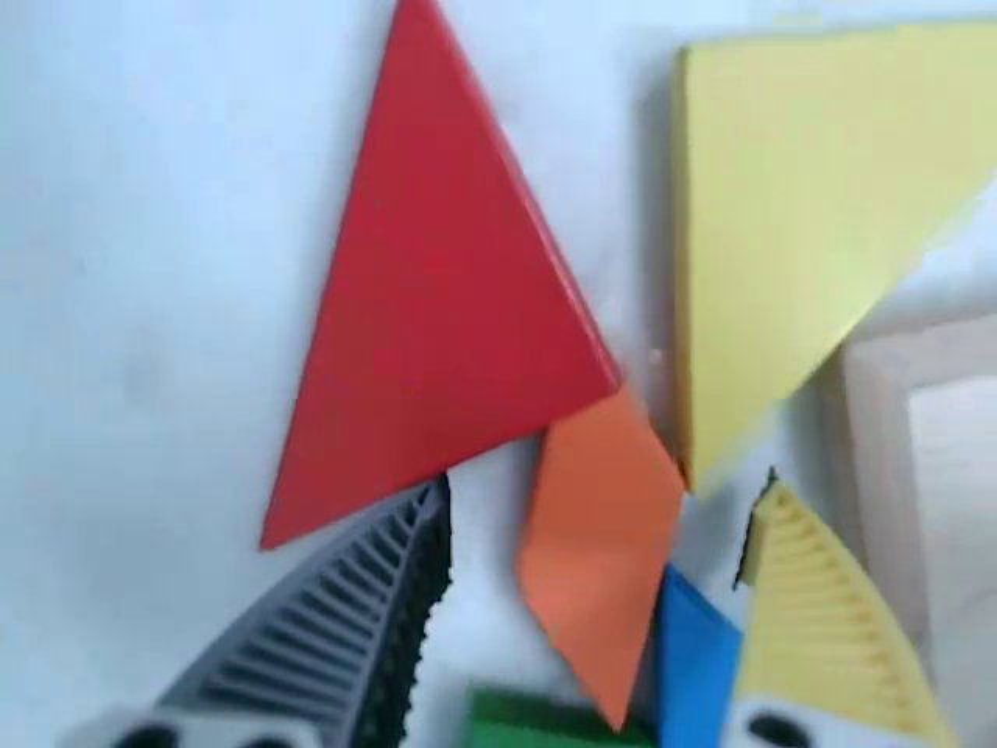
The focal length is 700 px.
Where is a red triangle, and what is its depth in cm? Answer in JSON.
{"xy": [455, 343], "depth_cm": 11.1}
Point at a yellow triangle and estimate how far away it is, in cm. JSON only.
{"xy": [829, 151], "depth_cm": 10.2}
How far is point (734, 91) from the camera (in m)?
0.100
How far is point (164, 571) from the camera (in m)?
0.127
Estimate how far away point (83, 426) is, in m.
0.120
